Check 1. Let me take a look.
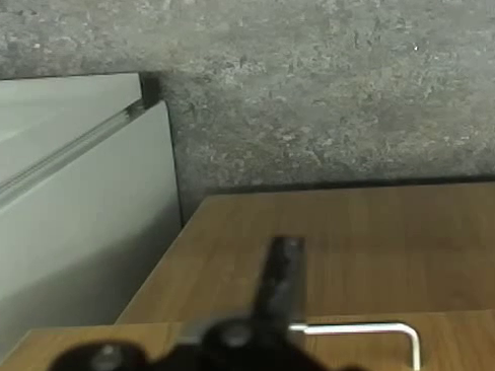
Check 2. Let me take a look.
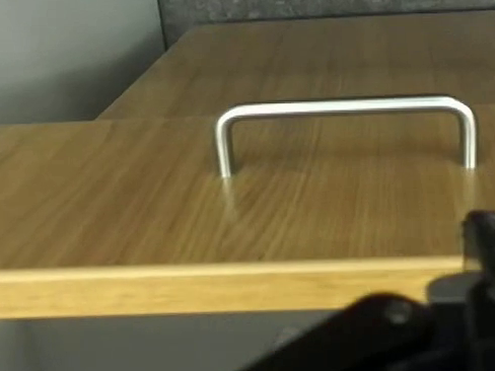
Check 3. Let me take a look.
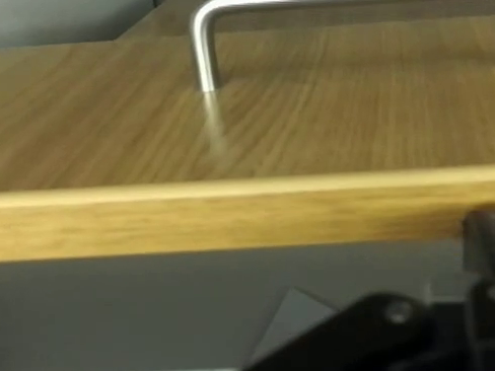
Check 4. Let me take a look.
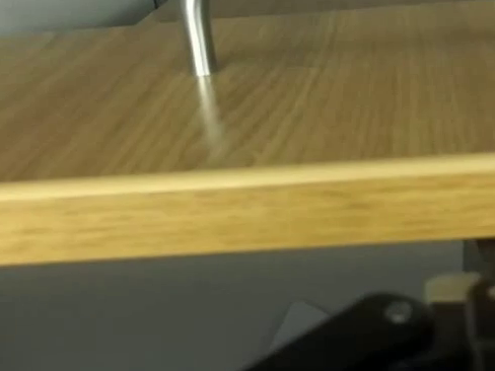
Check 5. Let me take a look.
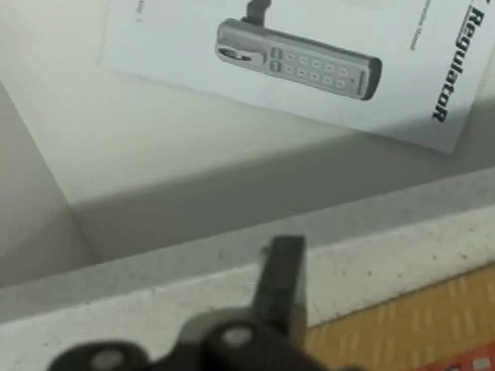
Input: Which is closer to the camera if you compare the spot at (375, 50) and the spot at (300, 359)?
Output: spot at (300, 359)
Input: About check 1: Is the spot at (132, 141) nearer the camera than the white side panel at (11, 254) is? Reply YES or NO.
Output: NO
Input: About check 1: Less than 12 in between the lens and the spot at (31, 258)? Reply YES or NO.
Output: NO
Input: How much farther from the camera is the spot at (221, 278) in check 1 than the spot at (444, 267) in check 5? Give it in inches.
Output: 21.5
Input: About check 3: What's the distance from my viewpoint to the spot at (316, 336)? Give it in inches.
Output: 4.5
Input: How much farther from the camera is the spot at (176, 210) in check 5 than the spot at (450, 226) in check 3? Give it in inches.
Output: 12.5
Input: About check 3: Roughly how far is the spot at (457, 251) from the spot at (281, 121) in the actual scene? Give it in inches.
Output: 5.4
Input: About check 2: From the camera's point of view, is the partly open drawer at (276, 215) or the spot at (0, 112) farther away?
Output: spot at (0, 112)
